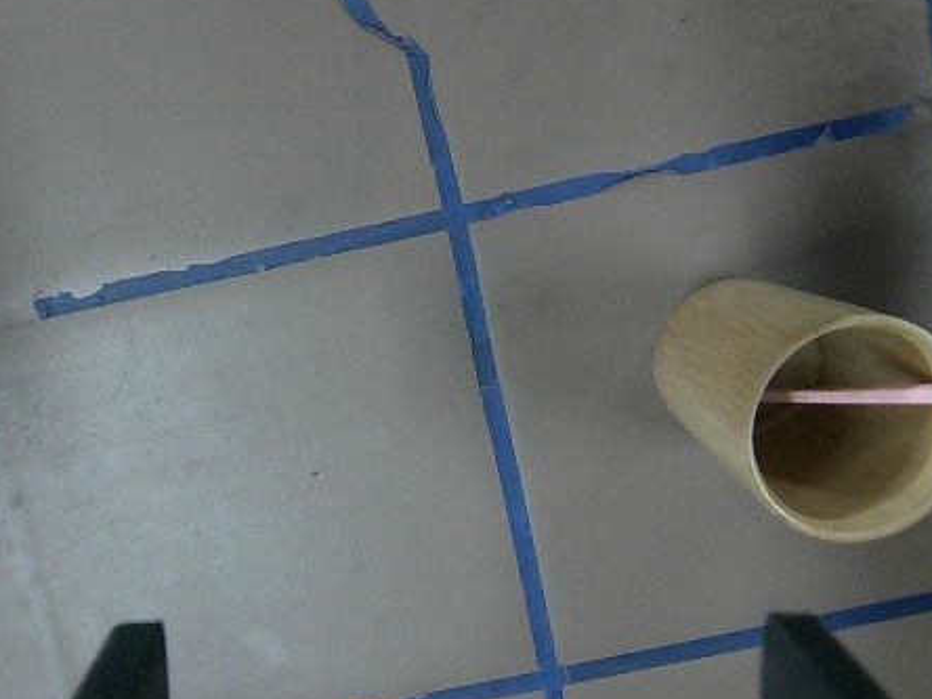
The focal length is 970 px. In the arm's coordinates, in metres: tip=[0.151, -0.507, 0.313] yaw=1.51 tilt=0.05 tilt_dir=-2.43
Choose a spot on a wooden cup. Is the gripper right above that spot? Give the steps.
Wooden cup: at (813, 435)
Spot straight below the gripper: (434, 368)
Offset right in the image ≈ 0.169 m
Offset up in the image ≈ -0.028 m
Image right, in the arm's axes = (cos(yaw), sin(yaw)) = (cos(1.51), sin(1.51)) = (0.061, 0.998)
Image up, in the arm's axes = (-sin(yaw), cos(yaw)) = (-0.998, 0.061)
Move = offset right * image right + offset up * image up = 0.169 * (0.061, 0.998) + (-0.028) * (-0.998, 0.061) = (0.038, 0.167) m
New position = tip + move = (0.151, -0.507) + (0.038, 0.167) = (0.189, -0.340) m
Distance to move = sqrt(0.038^2 + 0.167^2) = 0.171 m
Lined up (within 0.02 m)? 0.171 >= 0.02, so no
